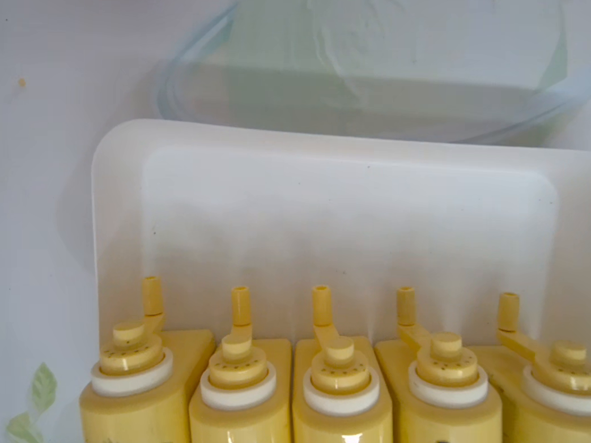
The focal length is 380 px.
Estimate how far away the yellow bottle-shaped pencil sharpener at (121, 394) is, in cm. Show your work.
Actual span ≈ 4.5 cm
Endpoints: (84, 389), (188, 404)
Span in pixels = √((188 − 84)² + (404 − 389)²) = 105 px
Distance from the camera = focal length × actual span / span in pixels = 380 × 4.5 / 105 = 16.3 cm
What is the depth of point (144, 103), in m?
0.22
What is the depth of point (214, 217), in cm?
23.2
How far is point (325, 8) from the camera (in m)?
0.22
